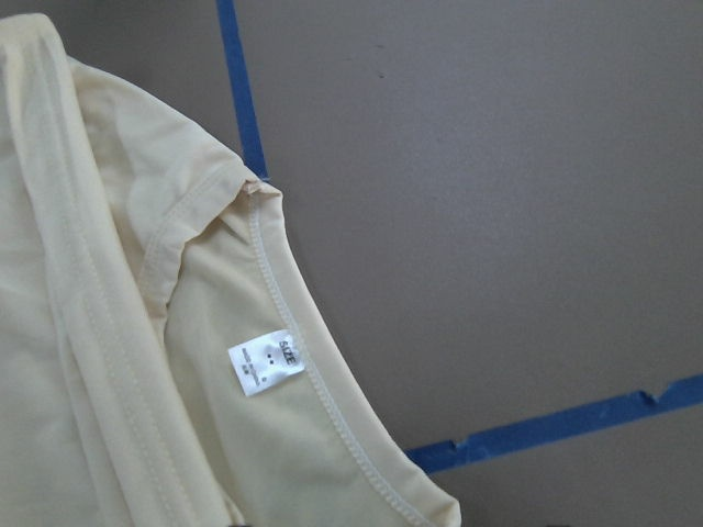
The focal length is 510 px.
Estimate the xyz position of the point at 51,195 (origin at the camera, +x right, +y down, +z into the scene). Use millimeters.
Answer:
(-148, -32, 249)

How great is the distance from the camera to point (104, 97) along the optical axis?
0.900 ft

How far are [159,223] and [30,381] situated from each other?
0.088m

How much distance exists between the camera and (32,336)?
9.00 inches

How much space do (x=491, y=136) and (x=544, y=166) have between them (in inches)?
1.13

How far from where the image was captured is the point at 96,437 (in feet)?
0.675

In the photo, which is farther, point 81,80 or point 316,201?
point 81,80

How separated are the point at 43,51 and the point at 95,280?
5.21 inches

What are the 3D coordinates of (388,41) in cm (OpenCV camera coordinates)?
(1.9, -12.0, 27.6)

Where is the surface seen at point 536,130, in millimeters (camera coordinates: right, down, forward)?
(88, -63, 244)

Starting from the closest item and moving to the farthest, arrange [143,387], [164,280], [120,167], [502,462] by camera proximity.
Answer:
[502,462] → [143,387] → [164,280] → [120,167]

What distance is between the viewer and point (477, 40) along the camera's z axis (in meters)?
0.270

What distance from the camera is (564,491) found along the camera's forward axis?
0.180 meters

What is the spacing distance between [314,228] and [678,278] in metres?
0.156

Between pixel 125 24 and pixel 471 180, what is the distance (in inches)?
8.93

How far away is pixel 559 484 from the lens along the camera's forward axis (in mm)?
181

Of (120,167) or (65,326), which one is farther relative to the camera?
(120,167)

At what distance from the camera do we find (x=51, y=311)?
233 millimetres

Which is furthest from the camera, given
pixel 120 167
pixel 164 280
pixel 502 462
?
pixel 120 167

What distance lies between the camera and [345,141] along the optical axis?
253mm

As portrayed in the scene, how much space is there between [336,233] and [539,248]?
9.0 centimetres

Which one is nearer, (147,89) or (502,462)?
(502,462)

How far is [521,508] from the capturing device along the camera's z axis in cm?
17.9
